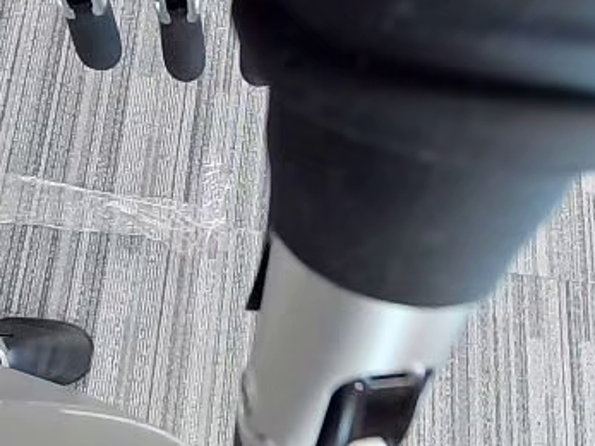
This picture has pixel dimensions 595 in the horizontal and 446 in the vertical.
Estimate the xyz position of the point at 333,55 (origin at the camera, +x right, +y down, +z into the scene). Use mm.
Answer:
(4, -17, 51)

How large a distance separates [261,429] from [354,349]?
58 millimetres

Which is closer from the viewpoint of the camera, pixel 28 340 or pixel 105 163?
pixel 28 340

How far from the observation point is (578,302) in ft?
2.978

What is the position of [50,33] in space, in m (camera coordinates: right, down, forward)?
(-0.292, -0.224, 0.573)

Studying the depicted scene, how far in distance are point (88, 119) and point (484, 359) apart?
0.631m

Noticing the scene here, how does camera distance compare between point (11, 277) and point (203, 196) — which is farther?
point (203, 196)

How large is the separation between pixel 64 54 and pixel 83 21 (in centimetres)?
48.2

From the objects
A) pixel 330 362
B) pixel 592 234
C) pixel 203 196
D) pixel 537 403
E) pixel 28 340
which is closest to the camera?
pixel 330 362

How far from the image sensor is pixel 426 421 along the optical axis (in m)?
0.738

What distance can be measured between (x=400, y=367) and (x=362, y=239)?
23 mm

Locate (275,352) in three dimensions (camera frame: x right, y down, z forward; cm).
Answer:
(-0.3, 1.9, 7.9)

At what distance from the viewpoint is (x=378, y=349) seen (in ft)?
0.238

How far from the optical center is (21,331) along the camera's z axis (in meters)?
0.496

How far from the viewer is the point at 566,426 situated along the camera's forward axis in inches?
33.68

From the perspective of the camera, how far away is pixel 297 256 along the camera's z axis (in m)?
0.066

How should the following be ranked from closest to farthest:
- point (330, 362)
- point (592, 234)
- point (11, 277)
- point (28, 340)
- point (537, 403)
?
1. point (330, 362)
2. point (28, 340)
3. point (11, 277)
4. point (537, 403)
5. point (592, 234)

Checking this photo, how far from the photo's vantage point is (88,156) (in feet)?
1.902

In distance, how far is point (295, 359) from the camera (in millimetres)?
77

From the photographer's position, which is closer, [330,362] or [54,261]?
[330,362]

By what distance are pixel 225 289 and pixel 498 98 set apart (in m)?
0.606

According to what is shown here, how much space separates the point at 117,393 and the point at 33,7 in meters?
0.452

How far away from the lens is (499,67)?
0.155 ft
